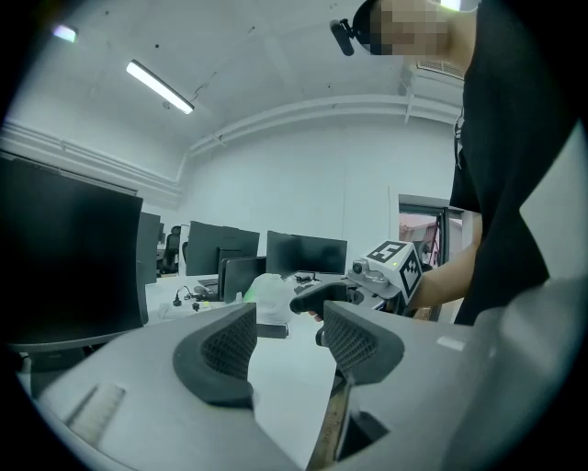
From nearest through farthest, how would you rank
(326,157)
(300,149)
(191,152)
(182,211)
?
(326,157), (300,149), (191,152), (182,211)

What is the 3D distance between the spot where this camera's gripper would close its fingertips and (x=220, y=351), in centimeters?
7.3

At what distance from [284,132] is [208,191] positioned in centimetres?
179.0

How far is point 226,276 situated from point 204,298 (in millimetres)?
197

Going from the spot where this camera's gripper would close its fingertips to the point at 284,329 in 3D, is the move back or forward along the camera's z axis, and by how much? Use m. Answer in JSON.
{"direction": "forward", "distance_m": 0.398}

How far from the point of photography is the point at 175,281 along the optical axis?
809 mm

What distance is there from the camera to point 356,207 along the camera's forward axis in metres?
1.466

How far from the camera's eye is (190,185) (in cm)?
273.0

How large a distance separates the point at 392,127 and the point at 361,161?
79.7 centimetres

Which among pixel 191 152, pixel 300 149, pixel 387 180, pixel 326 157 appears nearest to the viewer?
pixel 387 180

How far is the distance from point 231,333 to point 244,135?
3134 millimetres

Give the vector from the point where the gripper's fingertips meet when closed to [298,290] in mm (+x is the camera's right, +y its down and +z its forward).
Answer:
(27, 372, 916)

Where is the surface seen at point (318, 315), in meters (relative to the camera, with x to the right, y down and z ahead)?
(0.041, 0.131, 0.208)

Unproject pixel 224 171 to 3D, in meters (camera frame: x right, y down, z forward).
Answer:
(-1.294, -1.193, 2.325)

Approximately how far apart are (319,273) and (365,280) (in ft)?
3.976

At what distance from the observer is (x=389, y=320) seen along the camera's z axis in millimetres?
61

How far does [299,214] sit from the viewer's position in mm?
1705

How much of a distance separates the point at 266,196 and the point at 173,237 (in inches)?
69.48

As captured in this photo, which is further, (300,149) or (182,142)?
(182,142)

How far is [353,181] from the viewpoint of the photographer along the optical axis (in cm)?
151.4

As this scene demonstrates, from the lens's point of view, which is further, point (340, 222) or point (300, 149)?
point (300, 149)

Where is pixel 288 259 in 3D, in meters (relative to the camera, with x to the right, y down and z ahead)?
(-0.043, 0.193, 1.064)

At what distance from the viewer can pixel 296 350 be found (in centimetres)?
40.5

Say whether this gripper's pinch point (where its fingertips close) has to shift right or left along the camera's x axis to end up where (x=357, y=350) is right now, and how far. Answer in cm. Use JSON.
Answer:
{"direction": "right", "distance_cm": 3.0}

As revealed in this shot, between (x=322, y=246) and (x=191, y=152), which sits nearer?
(x=322, y=246)

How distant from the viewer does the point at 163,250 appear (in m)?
2.044

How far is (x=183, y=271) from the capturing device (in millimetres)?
1776
